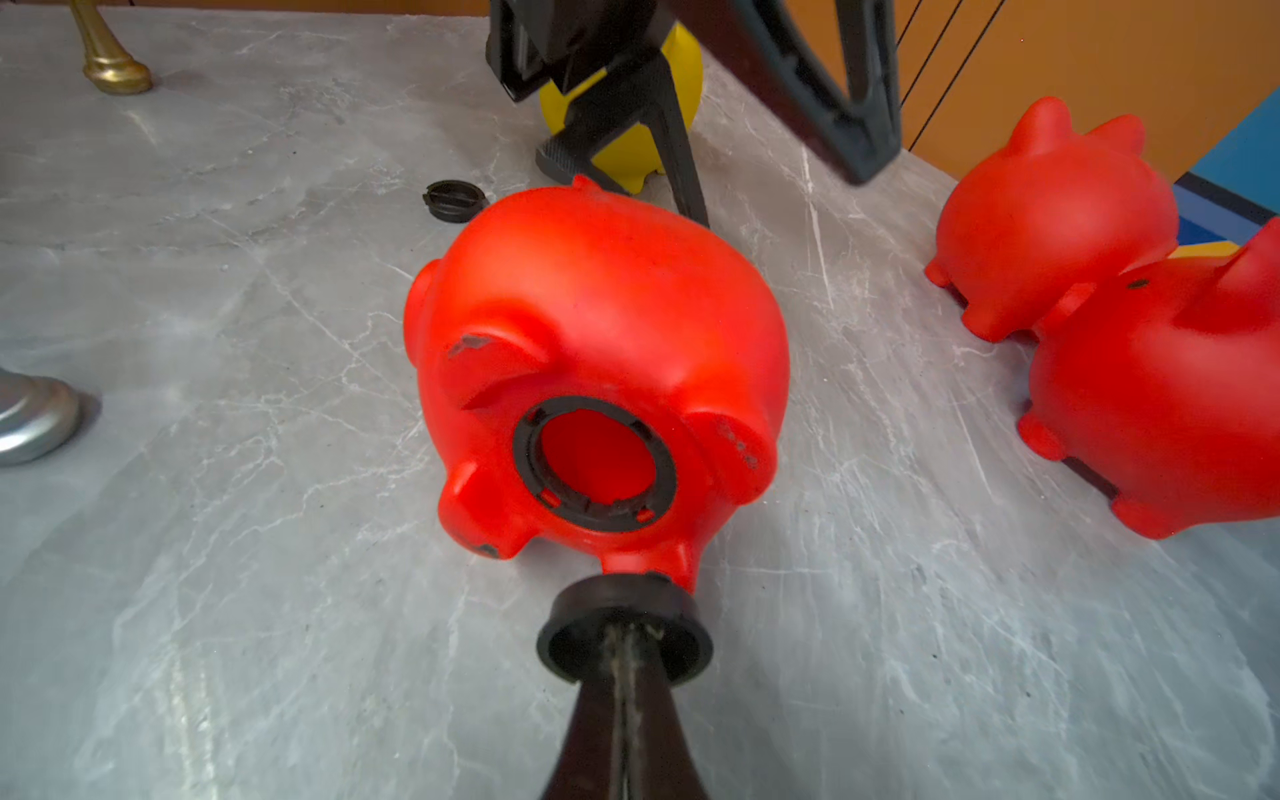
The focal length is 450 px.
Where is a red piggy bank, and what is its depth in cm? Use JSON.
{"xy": [597, 331], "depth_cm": 9.0}
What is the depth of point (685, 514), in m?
0.109
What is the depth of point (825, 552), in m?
0.183
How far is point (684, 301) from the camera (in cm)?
9.4
